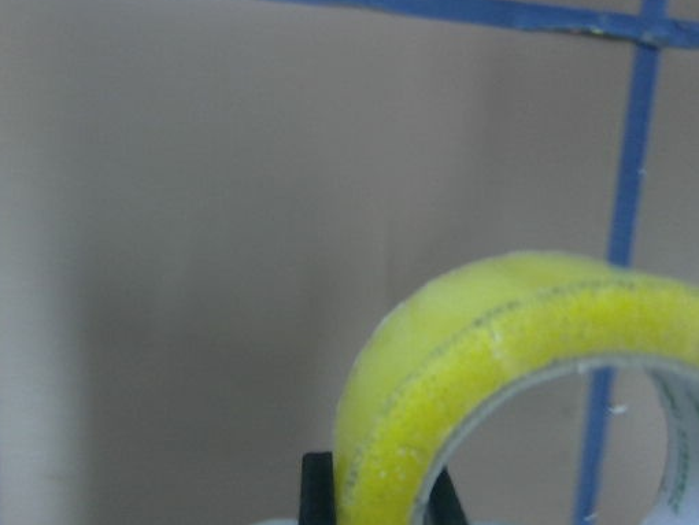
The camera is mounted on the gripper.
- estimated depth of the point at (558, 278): 137 mm
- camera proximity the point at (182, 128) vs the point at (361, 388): The point at (361, 388)
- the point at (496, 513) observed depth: 283 mm
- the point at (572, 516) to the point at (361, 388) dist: 192 mm
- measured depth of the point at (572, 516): 289 mm
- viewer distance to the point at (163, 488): 264 mm
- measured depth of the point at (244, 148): 239 mm
